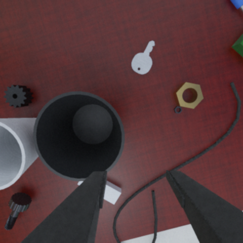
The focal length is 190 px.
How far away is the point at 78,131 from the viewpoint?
0.903 ft

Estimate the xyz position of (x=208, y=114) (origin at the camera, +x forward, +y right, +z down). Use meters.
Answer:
(0.275, 0.125, -0.010)

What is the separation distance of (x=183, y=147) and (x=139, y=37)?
0.17 metres

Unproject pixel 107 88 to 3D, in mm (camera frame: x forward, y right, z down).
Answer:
(271, -21, -47)

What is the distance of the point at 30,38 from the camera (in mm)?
262

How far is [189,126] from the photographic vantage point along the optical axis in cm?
27.7

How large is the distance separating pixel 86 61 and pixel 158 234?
28.7cm

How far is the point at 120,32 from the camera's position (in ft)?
0.85

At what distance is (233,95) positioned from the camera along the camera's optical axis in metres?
0.27

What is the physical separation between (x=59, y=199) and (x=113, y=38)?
252 millimetres

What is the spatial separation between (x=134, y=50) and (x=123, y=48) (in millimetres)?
16

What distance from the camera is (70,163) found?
216mm

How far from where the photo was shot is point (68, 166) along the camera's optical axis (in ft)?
0.69

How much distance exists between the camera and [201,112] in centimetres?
27.5
